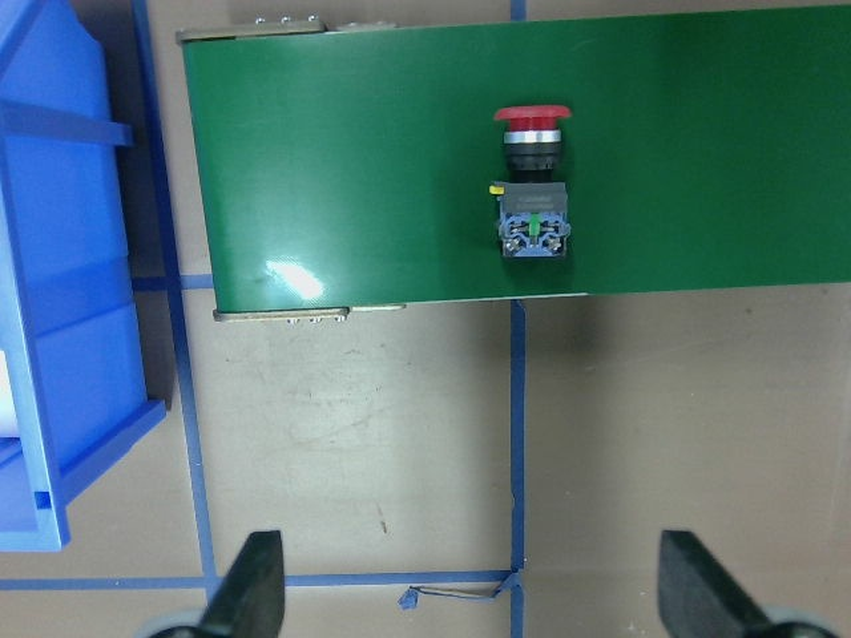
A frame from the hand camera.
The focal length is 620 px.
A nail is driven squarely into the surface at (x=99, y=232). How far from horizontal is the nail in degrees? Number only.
1
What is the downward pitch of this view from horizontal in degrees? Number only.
78
